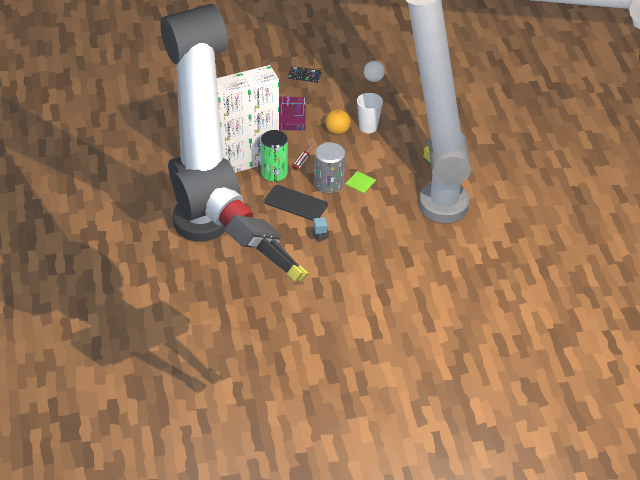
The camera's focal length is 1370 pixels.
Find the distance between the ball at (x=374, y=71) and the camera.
It's 3.67 m away.

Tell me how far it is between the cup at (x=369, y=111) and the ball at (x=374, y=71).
I'd say 0.21 m.

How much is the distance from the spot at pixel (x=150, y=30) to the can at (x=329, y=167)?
0.83 m

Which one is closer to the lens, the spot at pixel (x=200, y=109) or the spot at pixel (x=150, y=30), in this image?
The spot at pixel (x=200, y=109) sits closer.

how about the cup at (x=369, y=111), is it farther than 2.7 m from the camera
Yes.

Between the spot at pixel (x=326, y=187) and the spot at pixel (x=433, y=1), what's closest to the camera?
The spot at pixel (x=433, y=1) is closer to the camera.

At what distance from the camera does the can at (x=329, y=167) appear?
Looks like 3.34 m.

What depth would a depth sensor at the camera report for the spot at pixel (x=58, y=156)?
About 3.48 m from the camera.

